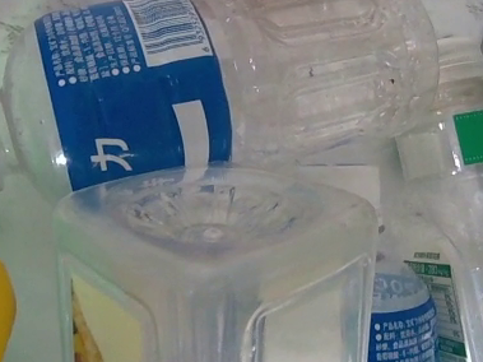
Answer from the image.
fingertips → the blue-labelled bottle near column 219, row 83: 6.0 cm
